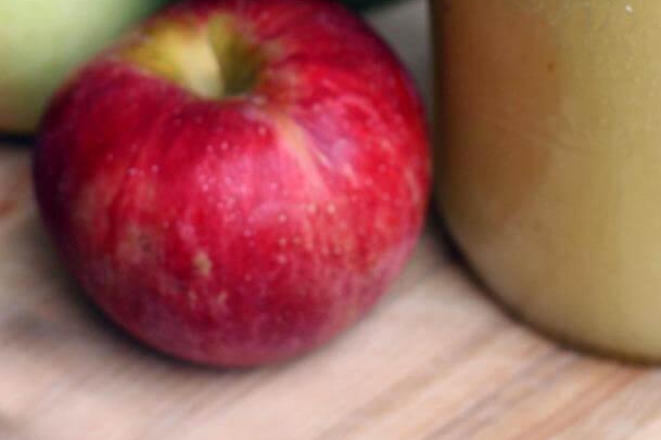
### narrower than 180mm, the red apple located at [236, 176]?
Yes.

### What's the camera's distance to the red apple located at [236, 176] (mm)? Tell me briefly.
It's about 521mm away.

